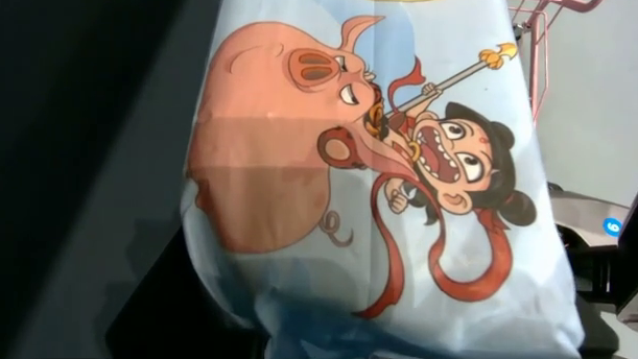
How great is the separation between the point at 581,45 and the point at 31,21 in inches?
66.08

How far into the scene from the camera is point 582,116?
3.951 ft

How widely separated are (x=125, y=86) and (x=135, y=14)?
5.6cm

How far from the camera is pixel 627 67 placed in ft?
4.311

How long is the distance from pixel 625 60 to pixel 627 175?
1.688 ft

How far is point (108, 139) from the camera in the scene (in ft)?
0.622

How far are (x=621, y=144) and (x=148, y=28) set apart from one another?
4.936ft

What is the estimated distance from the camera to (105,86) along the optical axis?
20.1cm

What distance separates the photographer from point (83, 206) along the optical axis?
175mm

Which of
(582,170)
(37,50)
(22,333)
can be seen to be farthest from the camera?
(582,170)

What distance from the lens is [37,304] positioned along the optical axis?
15.5cm

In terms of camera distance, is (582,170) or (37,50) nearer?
(37,50)

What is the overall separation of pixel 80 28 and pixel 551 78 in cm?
145.9

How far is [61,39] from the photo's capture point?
0.209 meters

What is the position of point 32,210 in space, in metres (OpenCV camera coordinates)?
(-0.146, 0.016, 0.170)

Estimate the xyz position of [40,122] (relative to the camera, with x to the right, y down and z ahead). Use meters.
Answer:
(-0.158, -0.032, 0.188)

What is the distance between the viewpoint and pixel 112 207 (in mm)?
177

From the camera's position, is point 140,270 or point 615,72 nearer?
point 140,270

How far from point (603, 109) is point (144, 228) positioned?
1.550 meters

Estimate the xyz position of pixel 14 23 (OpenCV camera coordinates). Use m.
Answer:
(-0.190, -0.097, 0.209)

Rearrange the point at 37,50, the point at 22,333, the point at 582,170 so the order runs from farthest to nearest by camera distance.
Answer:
1. the point at 582,170
2. the point at 37,50
3. the point at 22,333

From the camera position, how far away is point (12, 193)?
0.564 feet
